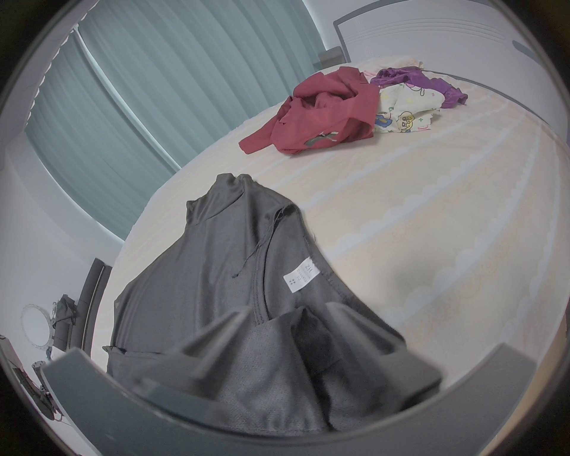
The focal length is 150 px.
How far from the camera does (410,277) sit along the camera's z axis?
10.0 cm

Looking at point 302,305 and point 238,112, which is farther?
point 238,112

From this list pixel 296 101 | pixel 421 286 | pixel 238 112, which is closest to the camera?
pixel 421 286

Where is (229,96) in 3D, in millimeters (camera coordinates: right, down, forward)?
(-477, -1141, 1037)

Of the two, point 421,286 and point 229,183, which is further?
point 229,183

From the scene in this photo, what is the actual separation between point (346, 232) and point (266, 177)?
0.194 m

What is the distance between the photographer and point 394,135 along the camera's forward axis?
0.202 metres

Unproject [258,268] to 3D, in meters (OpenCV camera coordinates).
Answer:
(-0.029, 0.044, 0.165)

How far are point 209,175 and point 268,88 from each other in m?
1.211

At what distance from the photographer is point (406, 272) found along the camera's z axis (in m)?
0.104

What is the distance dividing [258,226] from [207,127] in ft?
4.900

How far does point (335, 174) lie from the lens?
0.672ft

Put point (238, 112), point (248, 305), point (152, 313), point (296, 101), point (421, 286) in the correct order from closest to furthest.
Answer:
point (421, 286)
point (248, 305)
point (152, 313)
point (296, 101)
point (238, 112)

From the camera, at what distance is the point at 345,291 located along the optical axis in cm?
11.6

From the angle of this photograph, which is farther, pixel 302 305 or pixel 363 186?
pixel 363 186

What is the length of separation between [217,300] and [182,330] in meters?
0.075

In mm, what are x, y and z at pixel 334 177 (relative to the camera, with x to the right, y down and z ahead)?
(69, -69, 202)

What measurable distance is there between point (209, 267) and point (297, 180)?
0.183m

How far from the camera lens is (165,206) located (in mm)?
581

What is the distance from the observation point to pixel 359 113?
165 mm

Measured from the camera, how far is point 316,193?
20.1 cm

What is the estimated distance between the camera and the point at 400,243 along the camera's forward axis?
0.390 feet

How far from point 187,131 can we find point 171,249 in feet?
4.660
